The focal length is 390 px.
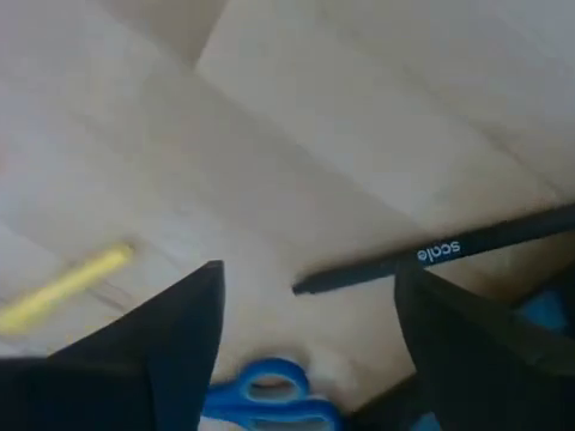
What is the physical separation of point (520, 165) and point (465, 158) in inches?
0.80

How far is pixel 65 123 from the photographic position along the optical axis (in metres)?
0.169

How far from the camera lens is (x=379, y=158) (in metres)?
0.155

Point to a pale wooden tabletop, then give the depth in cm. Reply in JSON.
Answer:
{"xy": [397, 132], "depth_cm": 14.9}

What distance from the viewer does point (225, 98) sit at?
15.2 centimetres

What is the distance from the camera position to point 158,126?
0.532ft

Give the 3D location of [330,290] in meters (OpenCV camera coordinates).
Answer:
(0.021, 0.037, 0.192)

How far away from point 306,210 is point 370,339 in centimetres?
8.3

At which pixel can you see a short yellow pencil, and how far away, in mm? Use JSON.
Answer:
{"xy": [61, 287], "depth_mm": 212}

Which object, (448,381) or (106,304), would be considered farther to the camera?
(106,304)

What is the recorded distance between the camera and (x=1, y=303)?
9.49 inches

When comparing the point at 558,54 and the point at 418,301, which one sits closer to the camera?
the point at 418,301

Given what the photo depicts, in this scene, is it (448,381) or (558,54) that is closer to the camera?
(448,381)

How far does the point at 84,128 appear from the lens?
0.168m

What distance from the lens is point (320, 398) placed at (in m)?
0.240

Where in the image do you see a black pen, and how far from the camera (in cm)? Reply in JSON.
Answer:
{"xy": [457, 249], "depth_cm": 16.9}

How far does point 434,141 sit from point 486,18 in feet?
0.141

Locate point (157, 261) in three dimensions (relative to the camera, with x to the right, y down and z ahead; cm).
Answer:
(-6.8, 2.4, 20.2)

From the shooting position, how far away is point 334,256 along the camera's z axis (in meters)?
0.183

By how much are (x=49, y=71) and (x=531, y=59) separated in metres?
0.181
